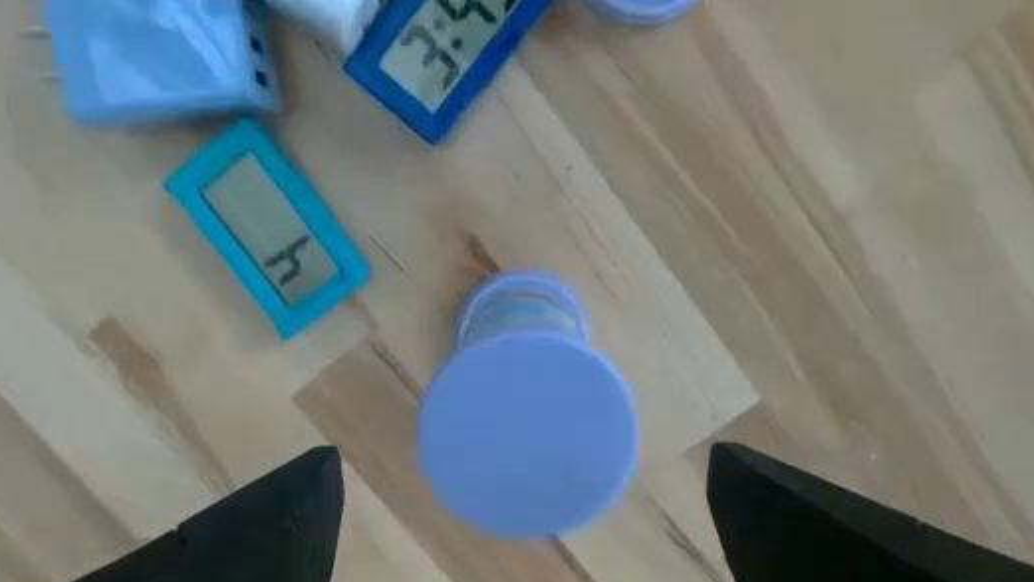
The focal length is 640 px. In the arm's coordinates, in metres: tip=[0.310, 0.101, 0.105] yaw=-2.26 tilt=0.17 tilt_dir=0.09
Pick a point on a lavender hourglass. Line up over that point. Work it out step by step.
Lavender hourglass: at (526, 428)
Spot straight below the gripper: (540, 433)
Offset right in the image ≈ -0.003 m
Offset up in the image ≈ 0.002 m
Image right, in the arm's axes = (cos(yaw), sin(yaw)) = (cos(-2.26), sin(-2.26)) = (-0.636, -0.772)
Image up, in the arm's axes = (-sin(yaw), cos(yaw)) = (0.772, -0.636)
Move = offset right × image right + offset up × image up = -0.003 × (-0.636, -0.772) + 0.002 × (0.772, -0.636) = (0.003, 0.001) m
Goal = tip + move = (0.310, 0.101) + (0.003, 0.001) = (0.313, 0.102) m
Distance to move = √(0.003² + 0.001²) = 0.003 m
Lined up before moving (within 0.02 m)? 0.003 < 0.02, so yes
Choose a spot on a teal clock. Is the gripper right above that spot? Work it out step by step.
Teal clock: at (266, 223)
Spot straight below the gripper: (540, 433)
Offset right in the image ≈ -0.090 m
Offset up in the image ≈ 0.037 m
Image right, in the arm's axes = (cos(yaw), sin(yaw)) = (cos(-2.26), sin(-2.26)) = (-0.636, -0.772)
Image up, in the arm's axes = (-sin(yaw), cos(yaw)) = (0.772, -0.636)
Move = offset right × image right + offset up × image up = -0.090 × (-0.636, -0.772) + 0.037 × (0.772, -0.636) = (0.086, 0.046) m
Goal = tip + move = (0.310, 0.101) + (0.086, 0.046) = (0.396, 0.147) m
Distance to move = √(0.086² + 0.046²) = 0.098 m
Lined up (within 0.02 m)? 0.098 ≥ 0.02, so no
